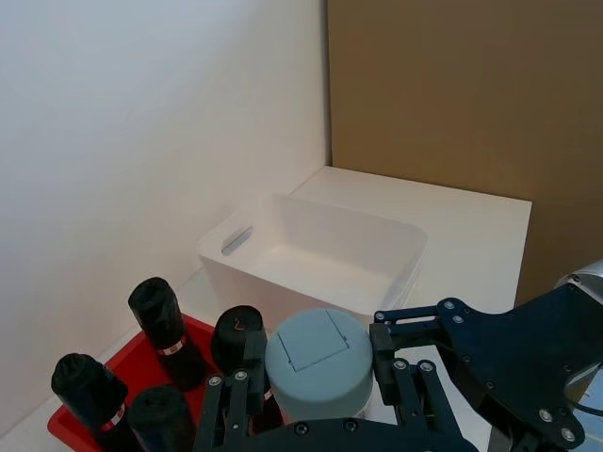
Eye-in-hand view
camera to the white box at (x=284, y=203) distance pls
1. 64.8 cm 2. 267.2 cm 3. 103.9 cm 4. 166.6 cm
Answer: 1
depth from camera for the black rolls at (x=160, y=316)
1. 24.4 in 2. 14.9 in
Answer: 2
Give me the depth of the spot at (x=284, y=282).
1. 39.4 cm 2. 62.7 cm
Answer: 2
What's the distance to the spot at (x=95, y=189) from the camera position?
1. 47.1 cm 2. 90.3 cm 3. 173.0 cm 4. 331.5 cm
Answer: 1
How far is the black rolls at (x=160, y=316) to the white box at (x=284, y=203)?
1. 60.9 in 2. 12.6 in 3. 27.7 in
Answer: 2
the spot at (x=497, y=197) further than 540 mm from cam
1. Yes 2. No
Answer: 1
